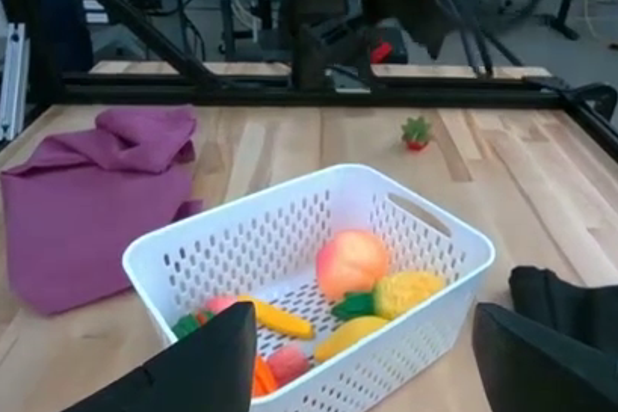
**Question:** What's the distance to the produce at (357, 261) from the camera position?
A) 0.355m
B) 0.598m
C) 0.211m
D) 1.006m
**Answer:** A)

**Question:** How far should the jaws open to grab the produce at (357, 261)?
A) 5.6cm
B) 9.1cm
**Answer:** A)

